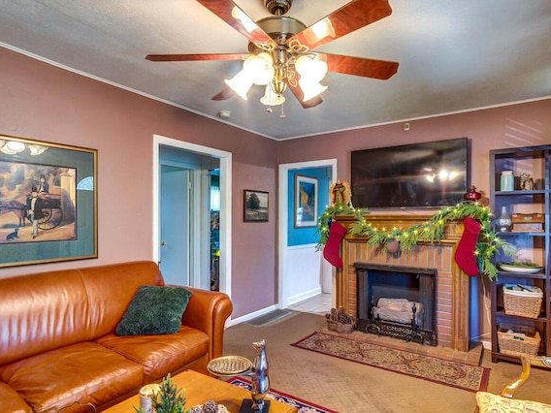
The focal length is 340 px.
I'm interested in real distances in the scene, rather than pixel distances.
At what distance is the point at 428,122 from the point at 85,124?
3.39 m

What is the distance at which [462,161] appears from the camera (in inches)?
137

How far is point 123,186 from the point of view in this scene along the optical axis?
2.94 m

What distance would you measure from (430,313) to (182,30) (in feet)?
10.9

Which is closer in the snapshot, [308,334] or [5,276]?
[5,276]

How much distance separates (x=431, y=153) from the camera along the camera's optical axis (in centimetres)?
365

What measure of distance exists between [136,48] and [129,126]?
0.89 m

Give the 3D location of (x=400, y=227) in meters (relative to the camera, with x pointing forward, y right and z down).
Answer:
(3.62, 1.34, 0.22)

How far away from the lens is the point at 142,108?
10.1 ft

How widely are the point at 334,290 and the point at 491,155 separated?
2310 millimetres

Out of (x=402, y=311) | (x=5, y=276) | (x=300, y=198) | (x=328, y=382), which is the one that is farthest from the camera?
(x=300, y=198)

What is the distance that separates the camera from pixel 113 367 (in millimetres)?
1919

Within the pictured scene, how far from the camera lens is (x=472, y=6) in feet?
5.82

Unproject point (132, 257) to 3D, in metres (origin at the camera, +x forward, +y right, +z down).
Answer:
(3.00, -1.27, 0.45)

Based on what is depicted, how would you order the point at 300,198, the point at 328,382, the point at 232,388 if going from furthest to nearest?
the point at 300,198
the point at 328,382
the point at 232,388

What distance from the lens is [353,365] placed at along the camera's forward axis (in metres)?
2.97

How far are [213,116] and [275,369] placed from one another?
2659 millimetres

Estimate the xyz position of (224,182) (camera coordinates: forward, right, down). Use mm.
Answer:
(4043, -609, -285)

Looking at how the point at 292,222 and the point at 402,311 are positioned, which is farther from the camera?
the point at 292,222

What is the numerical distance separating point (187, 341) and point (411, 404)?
1619mm

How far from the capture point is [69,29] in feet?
6.68

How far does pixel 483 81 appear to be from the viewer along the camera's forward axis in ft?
9.15

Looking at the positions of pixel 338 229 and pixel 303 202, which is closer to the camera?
pixel 338 229
